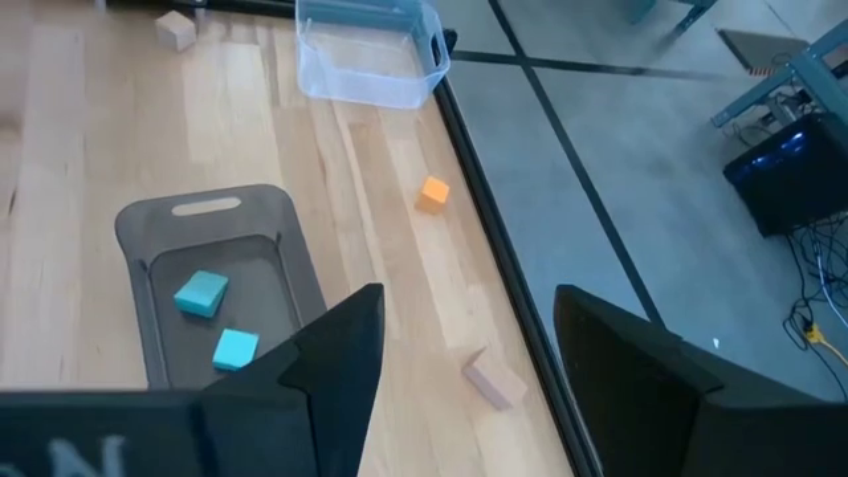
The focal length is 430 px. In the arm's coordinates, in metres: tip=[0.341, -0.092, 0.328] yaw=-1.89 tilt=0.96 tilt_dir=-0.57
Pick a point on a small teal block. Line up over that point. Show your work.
Small teal block: pixel (199, 297)
Going straight down, the gripper lands at: (305, 445)
Error right in the image ≈ -0.113 m
Error up in the image ≈ 0.109 m
Image right, in the arm's axes = (cos(yaw), sin(yaw)) = (cos(-1.89), sin(-1.89)) = (-0.314, -0.949)
Image up, in the arm's axes = (-sin(yaw), cos(yaw)) = (0.949, -0.314)
Move = error right × image right + error up × image up = -0.113 × (-0.314, -0.949) + 0.109 × (0.949, -0.314) = (0.139, 0.073) m
Target = tip + move = (0.341, -0.092) + (0.139, 0.073) = (0.480, -0.019) m
Distance to move = √(0.139² + 0.073²) = 0.157 m
Lined up before moving (within 0.02 m)? 0.157 ≥ 0.02, so no
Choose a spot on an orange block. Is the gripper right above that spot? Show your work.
Orange block: pixel (431, 200)
Going straight down, the gripper lands at: (305, 445)
Error right in the image ≈ 0.108 m
Error up in the image ≈ 0.277 m
Image right, in the arm's axes = (cos(yaw), sin(yaw)) = (cos(-1.89), sin(-1.89)) = (-0.314, -0.949)
Image up, in the arm's axes = (-sin(yaw), cos(yaw)) = (0.949, -0.314)
Move = error right × image right + error up × image up = 0.108 × (-0.314, -0.949) + 0.277 × (0.949, -0.314) = (0.229, -0.189) m
Target = tip + move = (0.341, -0.092) + (0.229, -0.189) = (0.570, -0.281) m
Distance to move = √(0.229² + (-0.189)²) = 0.297 m
Lined up (within 0.02 m)? 0.297 ≥ 0.02, so no
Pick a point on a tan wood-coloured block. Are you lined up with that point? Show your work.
Tan wood-coloured block: pixel (498, 383)
Going straight down, the gripper lands at: (305, 445)
Error right in the image ≈ 0.187 m
Error up in the image ≈ 0.065 m
Image right, in the arm's axes = (cos(yaw), sin(yaw)) = (cos(-1.89), sin(-1.89)) = (-0.314, -0.949)
Image up, in the arm's axes = (-sin(yaw), cos(yaw)) = (0.949, -0.314)
Move = error right × image right + error up × image up = 0.187 × (-0.314, -0.949) + 0.065 × (0.949, -0.314) = (0.003, -0.198) m
Target = tip + move = (0.341, -0.092) + (0.003, -0.198) = (0.344, -0.290) m
Distance to move = √(0.003² + (-0.198)²) = 0.198 m
Lined up (within 0.02 m)? 0.198 ≥ 0.02, so no
